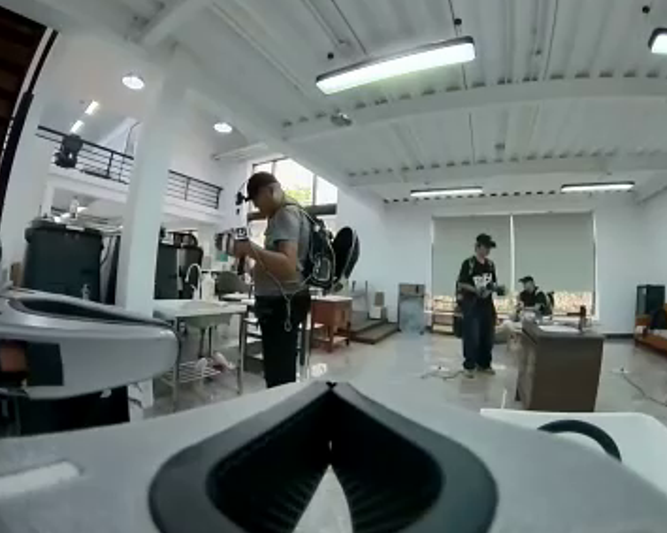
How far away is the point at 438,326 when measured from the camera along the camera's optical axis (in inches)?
204.97

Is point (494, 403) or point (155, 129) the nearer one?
point (155, 129)

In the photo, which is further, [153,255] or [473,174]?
[473,174]

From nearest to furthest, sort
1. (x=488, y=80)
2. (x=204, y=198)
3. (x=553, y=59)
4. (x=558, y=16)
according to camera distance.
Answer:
1. (x=558, y=16)
2. (x=553, y=59)
3. (x=488, y=80)
4. (x=204, y=198)

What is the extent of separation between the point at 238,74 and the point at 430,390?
352.2cm

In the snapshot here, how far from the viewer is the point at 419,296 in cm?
529.8

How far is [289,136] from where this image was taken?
123.86 inches

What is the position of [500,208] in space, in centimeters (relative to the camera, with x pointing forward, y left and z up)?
(466.0, -303.8, 102.8)

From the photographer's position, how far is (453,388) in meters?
2.644

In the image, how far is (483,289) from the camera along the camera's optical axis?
2958 millimetres

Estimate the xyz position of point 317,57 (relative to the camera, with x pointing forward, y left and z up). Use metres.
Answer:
(1.992, 0.134, 1.722)

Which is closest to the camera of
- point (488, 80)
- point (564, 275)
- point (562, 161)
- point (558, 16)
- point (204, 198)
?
point (558, 16)

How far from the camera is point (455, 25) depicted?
149.6cm

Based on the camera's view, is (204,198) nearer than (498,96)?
No

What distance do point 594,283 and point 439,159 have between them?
3662 mm

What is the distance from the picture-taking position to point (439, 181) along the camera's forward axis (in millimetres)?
4097

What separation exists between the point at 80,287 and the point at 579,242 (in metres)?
6.730

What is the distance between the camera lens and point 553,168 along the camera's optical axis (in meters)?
3.273

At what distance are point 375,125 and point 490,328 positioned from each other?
260.9 cm

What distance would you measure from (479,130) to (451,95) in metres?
0.911

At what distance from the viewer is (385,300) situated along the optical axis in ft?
17.877

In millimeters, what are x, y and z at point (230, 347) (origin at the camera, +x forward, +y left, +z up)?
(3097, 1163, -932)

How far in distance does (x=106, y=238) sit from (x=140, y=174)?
28.00 inches
